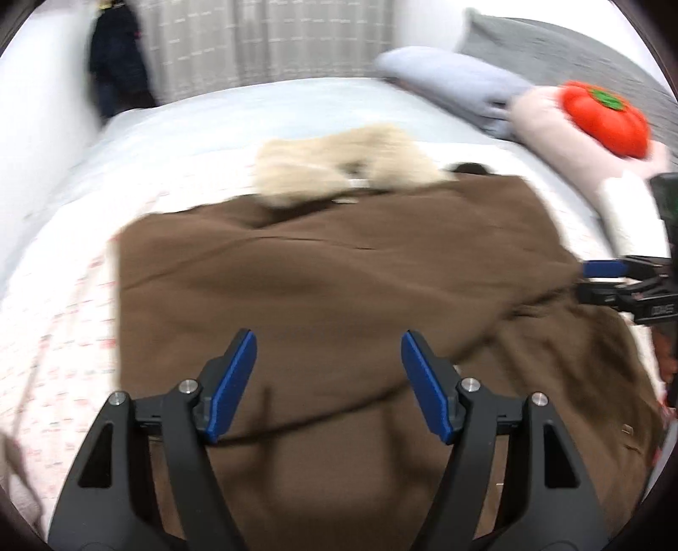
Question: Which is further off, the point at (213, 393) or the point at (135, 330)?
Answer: point at (135, 330)

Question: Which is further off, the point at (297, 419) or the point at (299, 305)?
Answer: point at (299, 305)

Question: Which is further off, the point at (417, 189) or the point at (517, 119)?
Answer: point at (517, 119)

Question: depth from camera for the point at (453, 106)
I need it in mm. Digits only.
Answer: 694

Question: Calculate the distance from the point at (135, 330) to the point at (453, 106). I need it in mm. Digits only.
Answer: 1011

